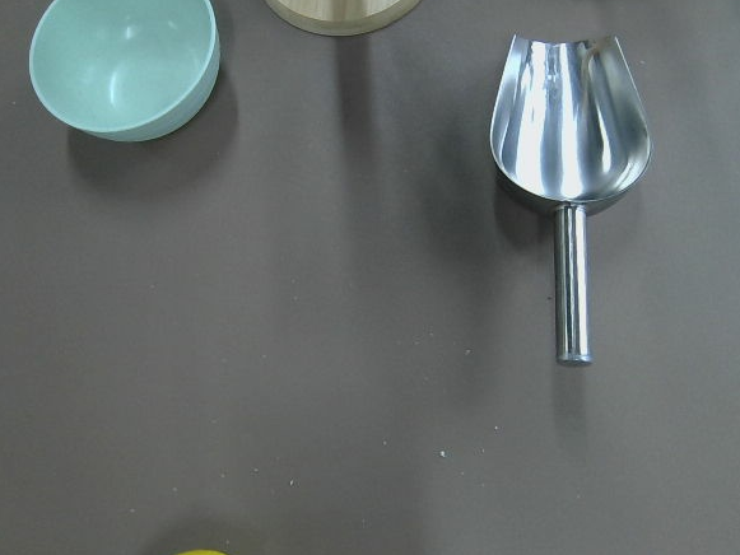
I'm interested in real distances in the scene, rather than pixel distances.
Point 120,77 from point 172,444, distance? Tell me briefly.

It comes to 27.9 cm.

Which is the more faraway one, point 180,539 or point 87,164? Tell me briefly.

The farther one is point 87,164.

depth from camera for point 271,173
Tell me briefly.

42.5 cm or so.

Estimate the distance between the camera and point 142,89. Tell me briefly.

The depth is 44.7 cm.

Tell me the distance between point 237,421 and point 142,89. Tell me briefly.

~26.1 cm

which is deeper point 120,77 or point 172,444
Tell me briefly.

Point 120,77 is further away.

